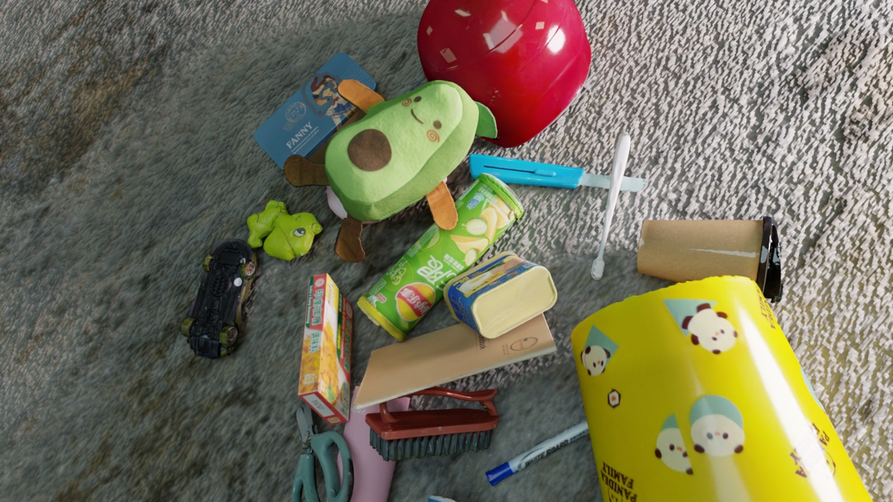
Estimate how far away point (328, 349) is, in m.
0.713
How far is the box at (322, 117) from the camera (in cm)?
85.5
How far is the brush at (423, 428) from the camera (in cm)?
68.3
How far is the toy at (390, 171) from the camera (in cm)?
74.2
